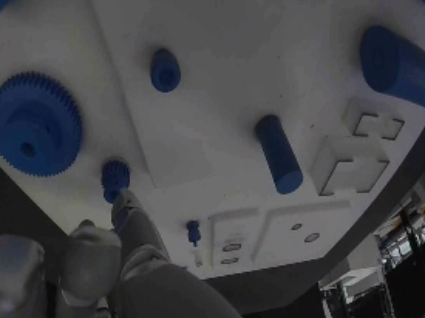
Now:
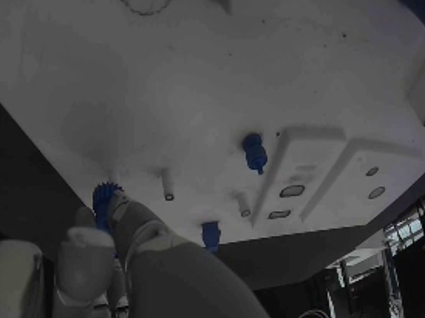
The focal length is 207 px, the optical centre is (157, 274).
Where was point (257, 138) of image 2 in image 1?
[194, 223]
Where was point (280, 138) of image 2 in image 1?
[210, 220]
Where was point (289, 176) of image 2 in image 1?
[224, 240]
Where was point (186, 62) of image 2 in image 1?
[141, 198]
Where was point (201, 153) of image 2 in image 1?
[160, 234]
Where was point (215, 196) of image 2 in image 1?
[177, 254]
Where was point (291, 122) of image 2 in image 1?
[214, 212]
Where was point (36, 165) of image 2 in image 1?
[62, 239]
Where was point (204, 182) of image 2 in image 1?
[167, 247]
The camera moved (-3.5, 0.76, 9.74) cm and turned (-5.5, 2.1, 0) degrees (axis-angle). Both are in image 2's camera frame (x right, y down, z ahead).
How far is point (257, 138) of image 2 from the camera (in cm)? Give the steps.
Same point in image 1: (194, 223)
Lens distortion: too large to triangulate
Depth by eye ~ 11.6 cm
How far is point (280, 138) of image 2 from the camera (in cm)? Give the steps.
Same point in image 1: (210, 220)
Lens distortion: too large to triangulate
Depth by eye ~ 11.6 cm
